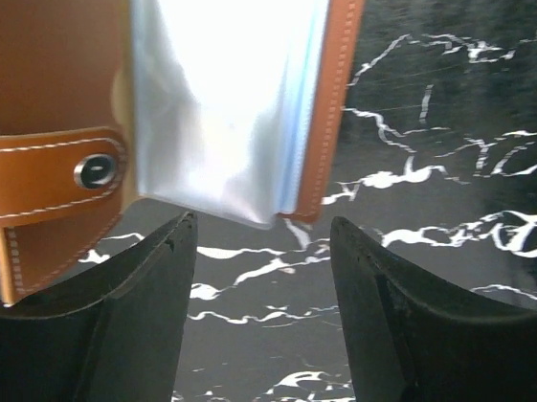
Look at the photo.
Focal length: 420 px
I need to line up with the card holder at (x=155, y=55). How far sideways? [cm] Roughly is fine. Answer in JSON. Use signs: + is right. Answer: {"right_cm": -4}
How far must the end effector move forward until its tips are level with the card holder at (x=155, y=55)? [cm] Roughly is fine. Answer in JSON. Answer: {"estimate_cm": 6}
